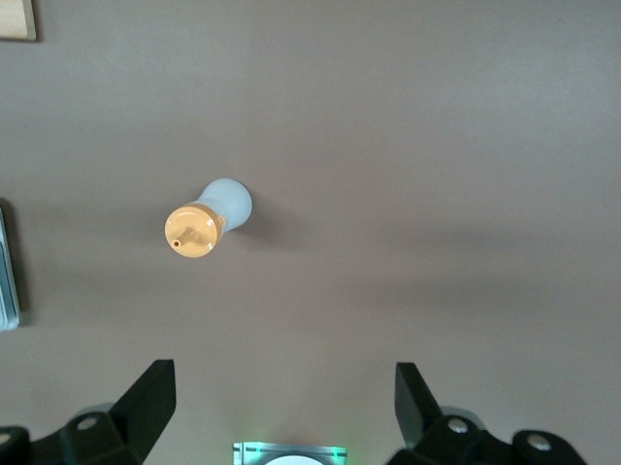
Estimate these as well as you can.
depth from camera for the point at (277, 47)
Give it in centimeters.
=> Approximately 47.4 cm.
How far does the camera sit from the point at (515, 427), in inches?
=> Roughly 24.6 in.
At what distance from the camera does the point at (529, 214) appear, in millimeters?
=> About 529 mm from the camera.
